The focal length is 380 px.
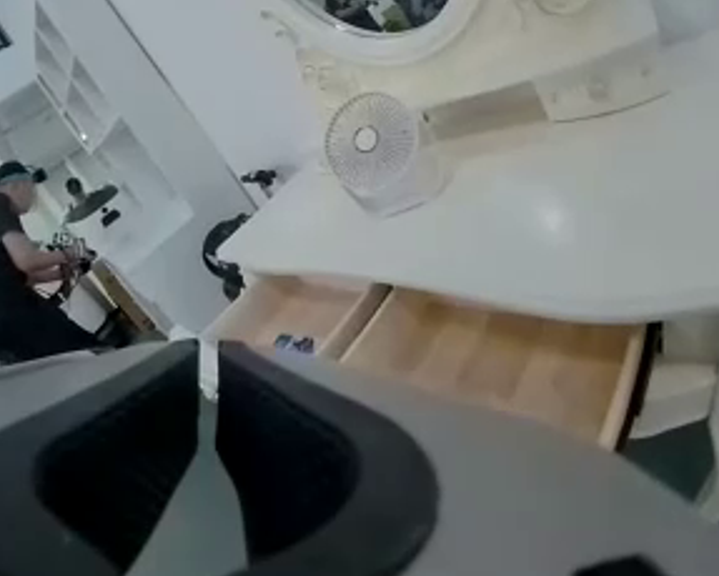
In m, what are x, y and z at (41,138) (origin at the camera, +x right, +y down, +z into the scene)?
(-3.019, -1.299, 2.586)

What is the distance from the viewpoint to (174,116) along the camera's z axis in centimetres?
128.6

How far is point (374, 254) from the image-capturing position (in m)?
0.56

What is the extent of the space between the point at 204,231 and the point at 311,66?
903 millimetres

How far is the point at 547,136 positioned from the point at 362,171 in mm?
270

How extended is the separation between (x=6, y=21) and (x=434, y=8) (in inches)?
148.05

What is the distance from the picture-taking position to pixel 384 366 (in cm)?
56.3

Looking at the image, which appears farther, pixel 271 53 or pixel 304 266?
pixel 271 53

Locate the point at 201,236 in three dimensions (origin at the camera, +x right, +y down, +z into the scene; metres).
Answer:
(-0.623, -0.187, 1.442)

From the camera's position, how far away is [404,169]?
0.52 meters

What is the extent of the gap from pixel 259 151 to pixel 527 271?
111.1 cm

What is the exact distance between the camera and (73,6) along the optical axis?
0.90 m

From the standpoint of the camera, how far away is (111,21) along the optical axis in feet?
3.34

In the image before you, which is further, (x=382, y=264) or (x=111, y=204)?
(x=111, y=204)

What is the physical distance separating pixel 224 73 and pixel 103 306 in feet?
7.78

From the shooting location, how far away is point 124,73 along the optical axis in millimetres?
1109

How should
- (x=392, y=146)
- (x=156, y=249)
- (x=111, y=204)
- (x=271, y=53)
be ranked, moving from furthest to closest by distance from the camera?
(x=111, y=204)
(x=156, y=249)
(x=271, y=53)
(x=392, y=146)

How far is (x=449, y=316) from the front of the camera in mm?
592

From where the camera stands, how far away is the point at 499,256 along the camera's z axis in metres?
0.43

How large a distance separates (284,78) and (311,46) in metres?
0.22

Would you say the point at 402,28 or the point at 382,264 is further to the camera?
the point at 402,28

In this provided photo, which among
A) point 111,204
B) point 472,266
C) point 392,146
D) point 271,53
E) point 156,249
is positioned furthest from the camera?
point 111,204

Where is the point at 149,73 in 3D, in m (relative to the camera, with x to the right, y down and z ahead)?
(-0.805, -0.837, 1.177)
